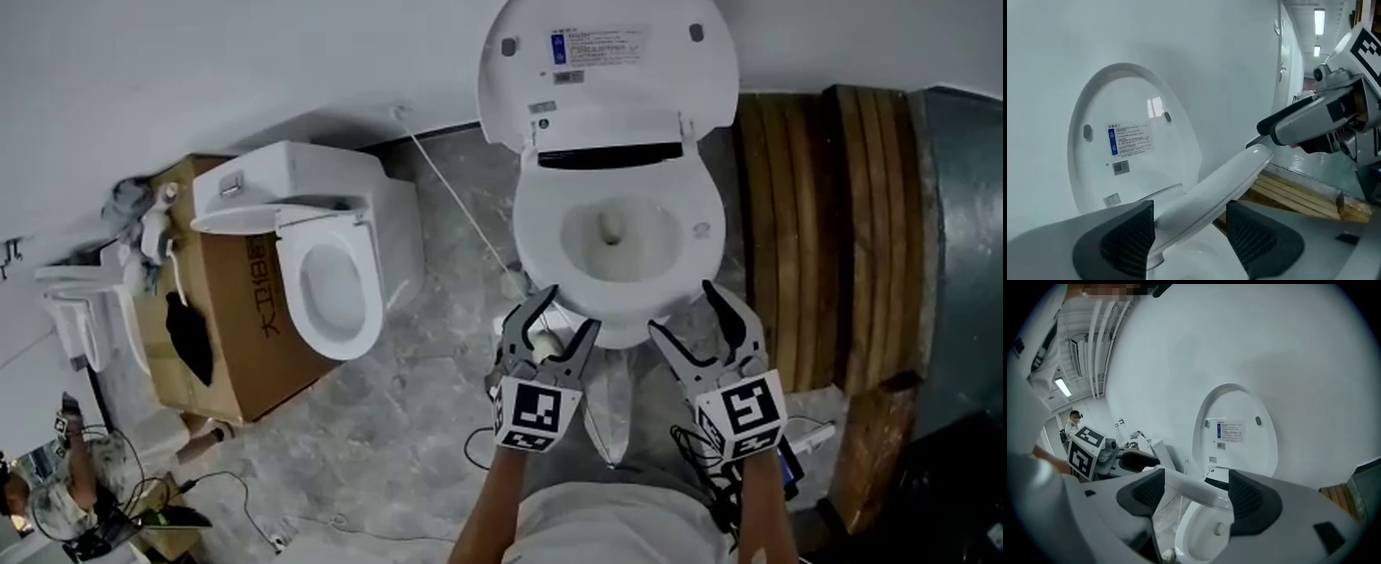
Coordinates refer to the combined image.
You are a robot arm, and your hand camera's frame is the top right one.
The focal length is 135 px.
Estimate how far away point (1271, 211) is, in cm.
5.0
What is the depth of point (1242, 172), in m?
0.09
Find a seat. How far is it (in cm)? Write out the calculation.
Location: (1209, 185)
Edge pixels: (1192, 188), (1215, 218)
Size in pixels = √((1215 − 1192)² + (218 − 188)²) = 38 px
True size ≈ 2.3 cm
Depth = focal length × true size ÷ size in pixels = 135 × 2.3 ÷ 38 = 8.2 cm
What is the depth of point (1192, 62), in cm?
60.2
